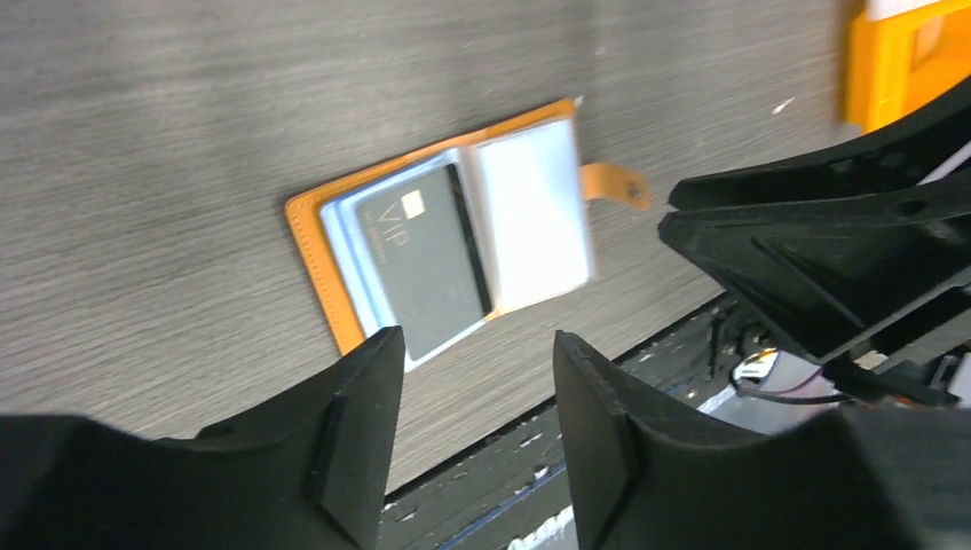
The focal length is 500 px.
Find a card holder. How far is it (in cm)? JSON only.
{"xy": [443, 235], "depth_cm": 23.8}
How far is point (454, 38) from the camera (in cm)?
22.0
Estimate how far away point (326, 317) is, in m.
0.22
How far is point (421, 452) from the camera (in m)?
0.29
